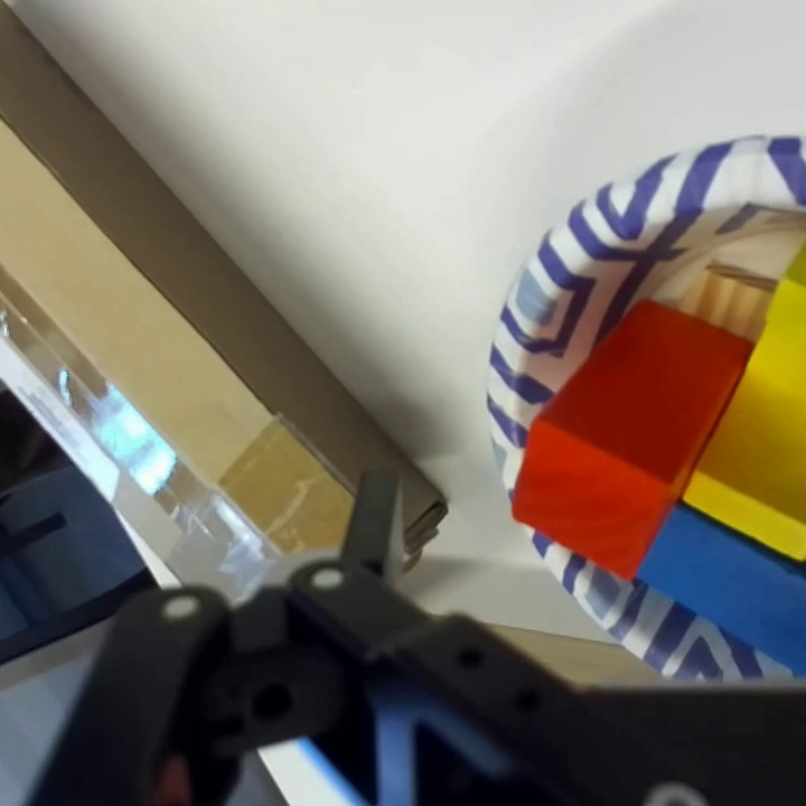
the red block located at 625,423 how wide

It measures about 30 mm.

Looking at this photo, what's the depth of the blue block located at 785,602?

It's roughly 187 mm from the lens.

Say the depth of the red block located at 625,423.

That's 164 mm.

